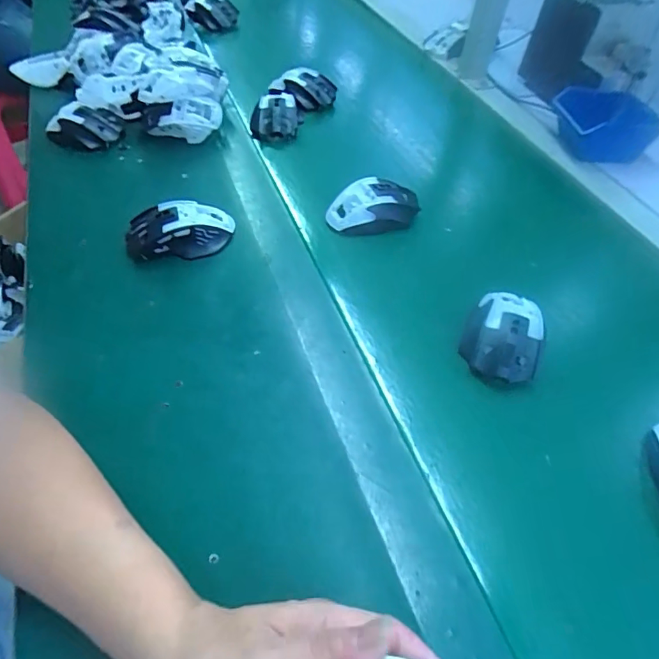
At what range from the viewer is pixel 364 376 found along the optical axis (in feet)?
1.385

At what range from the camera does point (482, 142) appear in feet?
2.459

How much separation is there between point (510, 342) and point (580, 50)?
584mm

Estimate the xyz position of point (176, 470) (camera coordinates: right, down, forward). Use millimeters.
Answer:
(-123, 113, 368)

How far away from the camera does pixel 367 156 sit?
724mm

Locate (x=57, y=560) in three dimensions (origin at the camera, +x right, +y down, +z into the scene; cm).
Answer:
(-16.0, 13.5, 26.9)

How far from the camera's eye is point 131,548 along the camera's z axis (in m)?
0.276

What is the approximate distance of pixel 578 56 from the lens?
724 mm

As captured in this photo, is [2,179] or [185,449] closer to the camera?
[185,449]

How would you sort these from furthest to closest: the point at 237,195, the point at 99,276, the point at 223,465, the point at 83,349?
1. the point at 237,195
2. the point at 99,276
3. the point at 83,349
4. the point at 223,465

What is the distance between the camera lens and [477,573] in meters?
0.332

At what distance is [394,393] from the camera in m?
0.423

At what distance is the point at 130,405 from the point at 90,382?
4.7 cm

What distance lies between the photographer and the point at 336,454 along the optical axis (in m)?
0.376

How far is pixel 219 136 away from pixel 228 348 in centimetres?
37.1

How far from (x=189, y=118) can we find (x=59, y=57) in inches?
12.79

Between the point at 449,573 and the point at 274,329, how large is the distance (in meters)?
0.252

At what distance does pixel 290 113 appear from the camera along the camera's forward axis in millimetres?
677

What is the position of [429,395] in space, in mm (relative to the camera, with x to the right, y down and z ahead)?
(92, 61, 424)

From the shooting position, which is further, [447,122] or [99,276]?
[447,122]

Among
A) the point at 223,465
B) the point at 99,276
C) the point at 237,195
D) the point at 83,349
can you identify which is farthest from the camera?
the point at 237,195

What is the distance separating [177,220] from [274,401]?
0.235 meters

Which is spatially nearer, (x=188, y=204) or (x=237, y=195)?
(x=188, y=204)
